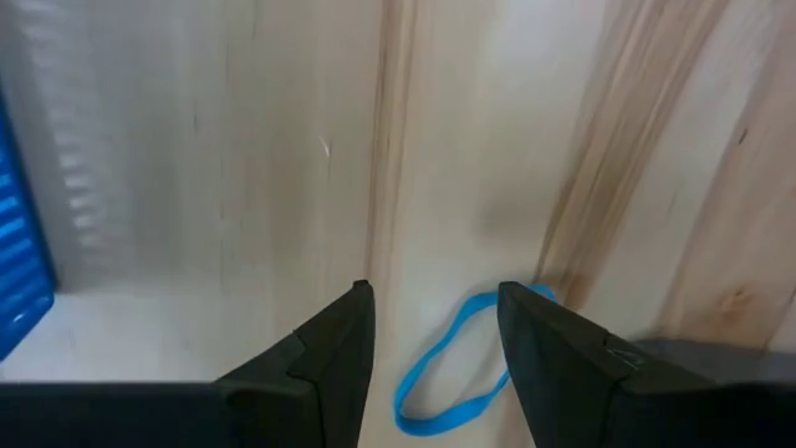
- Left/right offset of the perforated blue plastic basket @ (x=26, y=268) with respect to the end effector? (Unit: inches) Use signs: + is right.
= -5.1
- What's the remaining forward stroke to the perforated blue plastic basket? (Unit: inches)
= 0.7
